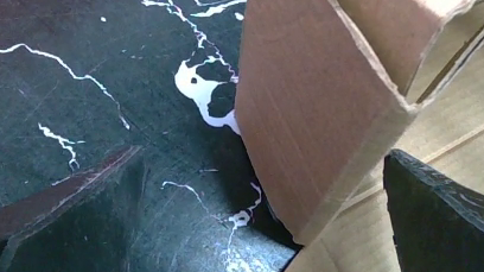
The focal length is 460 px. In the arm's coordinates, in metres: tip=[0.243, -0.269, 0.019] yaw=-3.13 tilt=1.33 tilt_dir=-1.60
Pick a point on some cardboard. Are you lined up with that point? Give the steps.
Cardboard: pixel (446, 7)
Where the gripper would land if it went straight down: (261, 161)
Offset right in the picture: about 0.012 m
Offset up in the picture: about -0.007 m (measured parallel to the ground, though from here the point appears above the landing spot)
Picture right, in the arm's axes = (cos(yaw), sin(yaw)) = (cos(-3.13), sin(-3.13)) = (-1.000, -0.012)
Picture up, in the arm's axes = (-sin(yaw), cos(yaw)) = (0.012, -1.000)
Move = offset right * picture right + offset up * picture up = 0.012 * (-1.000, -0.012) + (-0.007) * (0.012, -1.000) = (-0.012, 0.007) m
Goal = tip + move = (0.243, -0.269) + (-0.012, 0.007) = (0.231, -0.262) m
Length of the move = sqrt((-0.012)^2 + 0.007^2) = 0.014 m
Lined up (within 0.02 m)? 0.014 < 0.02, so yes
